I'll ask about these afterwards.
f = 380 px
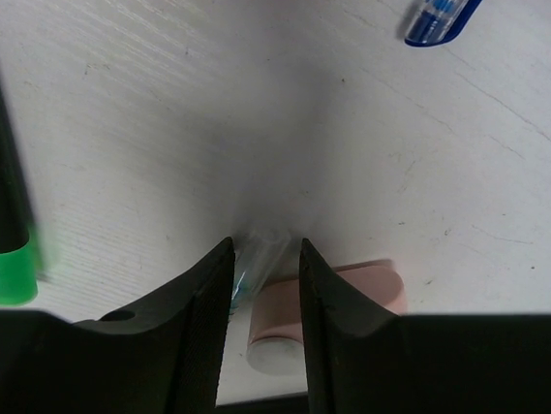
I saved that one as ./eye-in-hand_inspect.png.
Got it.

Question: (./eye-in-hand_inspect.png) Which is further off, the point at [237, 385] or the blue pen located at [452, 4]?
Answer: the point at [237, 385]

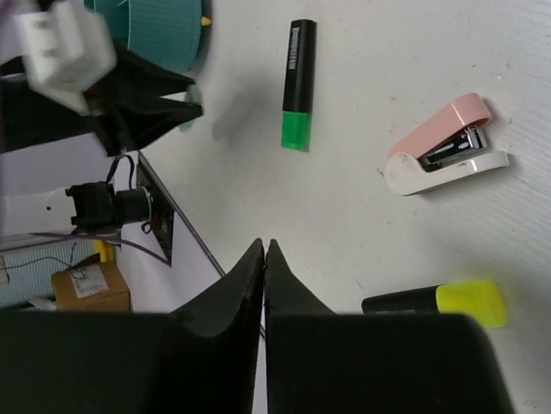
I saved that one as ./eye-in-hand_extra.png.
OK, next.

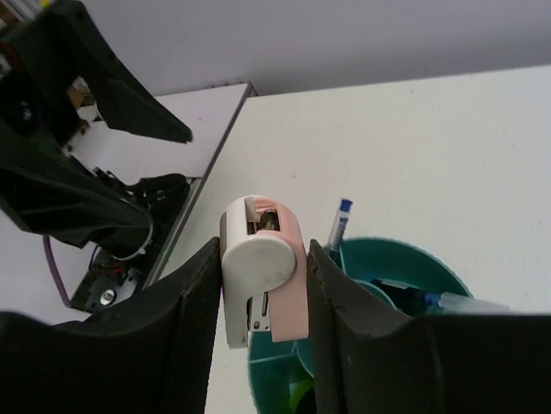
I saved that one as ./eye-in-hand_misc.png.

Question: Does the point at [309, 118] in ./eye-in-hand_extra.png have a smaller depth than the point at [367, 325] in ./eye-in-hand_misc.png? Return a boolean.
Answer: false

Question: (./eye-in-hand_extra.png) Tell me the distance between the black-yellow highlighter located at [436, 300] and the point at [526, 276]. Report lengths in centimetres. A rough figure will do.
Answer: 5 cm

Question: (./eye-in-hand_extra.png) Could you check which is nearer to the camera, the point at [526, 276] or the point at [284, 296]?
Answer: the point at [284, 296]

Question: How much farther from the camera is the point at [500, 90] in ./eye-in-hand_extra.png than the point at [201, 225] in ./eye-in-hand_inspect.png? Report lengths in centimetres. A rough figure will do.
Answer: 5 cm

